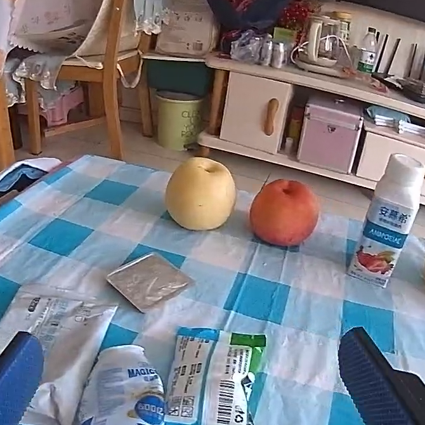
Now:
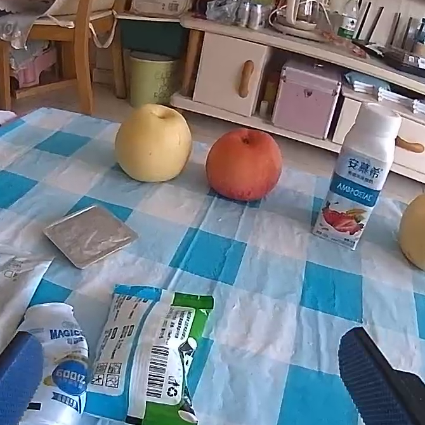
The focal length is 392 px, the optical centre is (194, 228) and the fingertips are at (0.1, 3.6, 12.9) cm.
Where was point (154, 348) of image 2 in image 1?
[222, 382]
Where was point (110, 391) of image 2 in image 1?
[185, 421]
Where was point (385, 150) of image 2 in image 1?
[412, 198]
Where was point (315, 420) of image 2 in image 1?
out of view
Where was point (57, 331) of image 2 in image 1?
[134, 370]
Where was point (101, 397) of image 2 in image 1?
out of view
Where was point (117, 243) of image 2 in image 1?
[176, 289]
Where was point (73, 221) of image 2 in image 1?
[134, 268]
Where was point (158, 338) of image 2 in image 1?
[224, 374]
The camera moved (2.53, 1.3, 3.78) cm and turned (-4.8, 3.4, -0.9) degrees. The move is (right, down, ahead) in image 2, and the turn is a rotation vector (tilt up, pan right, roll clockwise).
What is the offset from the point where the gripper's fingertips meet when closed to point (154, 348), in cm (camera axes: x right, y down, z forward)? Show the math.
Match in image 1: (222, 382)
Lens distortion: too large to triangulate
Depth ≈ 21.9 cm
Right of the camera ≈ -2.3 cm
Down from the camera ≈ 7.0 cm
Offset = (right, down, depth) − fingertips = (-2.3, 7.0, 21.9) − (0.1, 3.6, 12.9) = (-2.4, 3.4, 9.0) cm
Is that point where the fingertips would close? no
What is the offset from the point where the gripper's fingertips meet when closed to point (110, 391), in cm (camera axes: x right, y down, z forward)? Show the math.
Match in image 1: (185, 421)
Lens distortion: too large to triangulate
Depth ≈ 20.2 cm
Right of the camera ≈ -4.7 cm
Down from the camera ≈ 9.1 cm
Offset = (right, down, depth) − fingertips = (-4.7, 9.1, 20.2) − (0.1, 3.6, 12.9) = (-4.8, 5.5, 7.3) cm
Is that point where the fingertips would close? no
